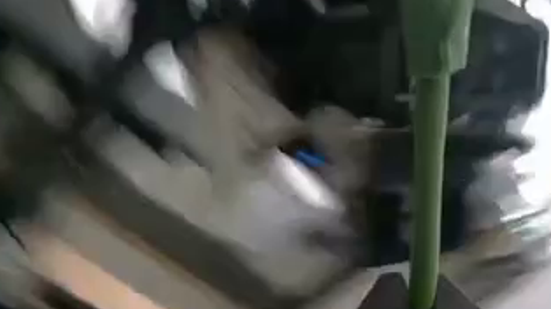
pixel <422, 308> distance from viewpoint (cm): 9
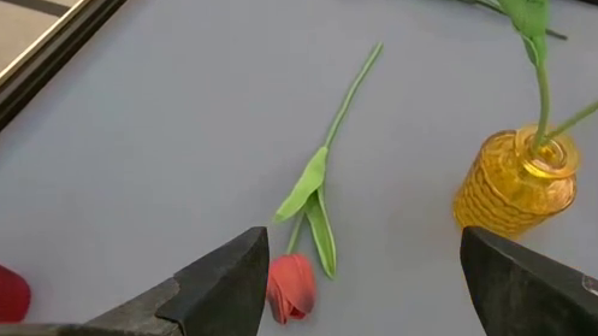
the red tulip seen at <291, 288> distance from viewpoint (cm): 27
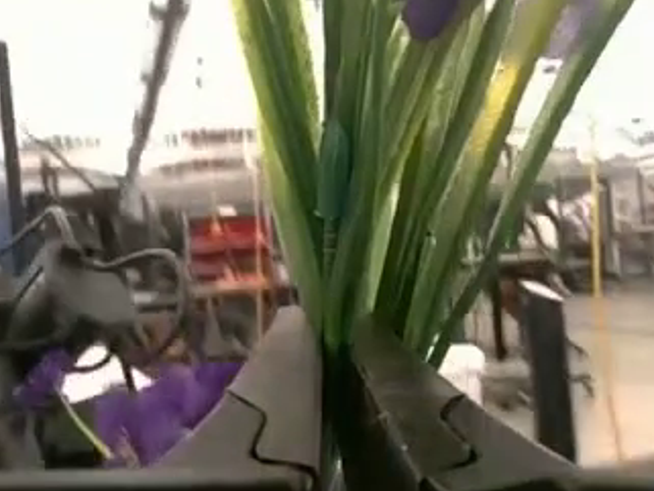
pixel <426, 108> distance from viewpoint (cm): 10
